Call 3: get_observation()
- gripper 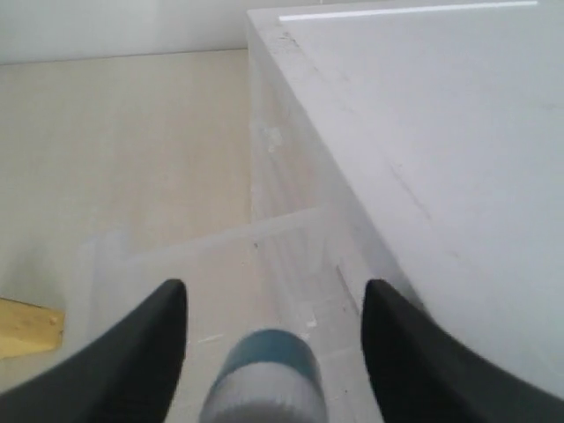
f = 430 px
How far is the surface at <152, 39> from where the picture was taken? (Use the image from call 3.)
0.85 m

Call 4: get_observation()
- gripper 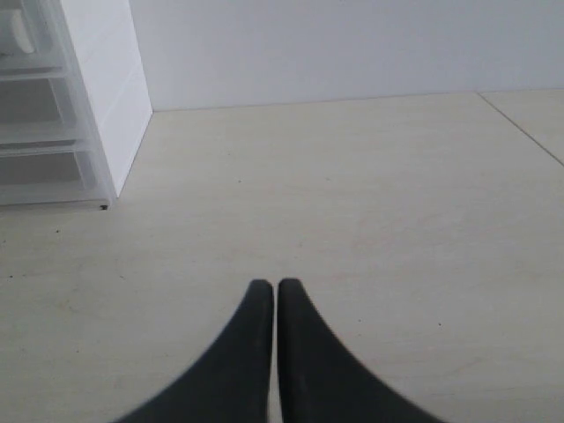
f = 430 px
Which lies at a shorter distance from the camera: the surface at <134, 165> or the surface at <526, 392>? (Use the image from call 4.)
the surface at <526, 392>

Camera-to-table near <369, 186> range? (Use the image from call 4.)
0.48 m

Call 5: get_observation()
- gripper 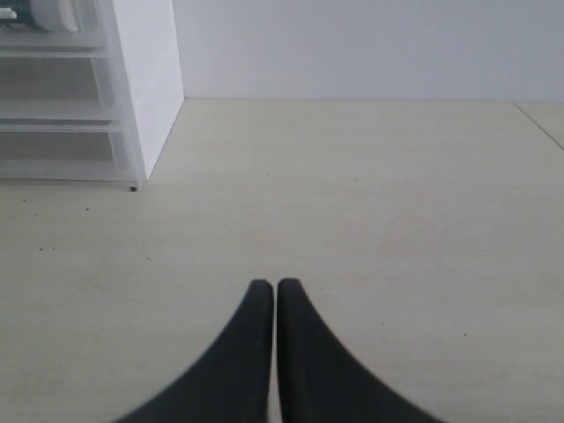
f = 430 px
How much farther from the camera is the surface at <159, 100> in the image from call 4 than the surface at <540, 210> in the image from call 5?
0.21 m

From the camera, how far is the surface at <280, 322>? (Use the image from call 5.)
0.10 m

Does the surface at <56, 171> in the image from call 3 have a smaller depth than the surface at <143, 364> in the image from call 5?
no

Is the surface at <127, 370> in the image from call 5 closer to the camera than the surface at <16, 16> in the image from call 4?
yes

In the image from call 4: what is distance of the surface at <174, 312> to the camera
0.34 m

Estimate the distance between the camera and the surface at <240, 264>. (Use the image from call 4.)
0.39 m

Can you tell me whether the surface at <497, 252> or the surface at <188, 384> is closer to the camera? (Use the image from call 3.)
the surface at <497, 252>

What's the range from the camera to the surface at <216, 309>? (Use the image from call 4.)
0.34 m

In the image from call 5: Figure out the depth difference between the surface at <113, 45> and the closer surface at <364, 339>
0.08 m

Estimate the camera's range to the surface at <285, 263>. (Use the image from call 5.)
0.38 m

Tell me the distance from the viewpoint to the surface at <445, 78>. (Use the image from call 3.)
0.23 m

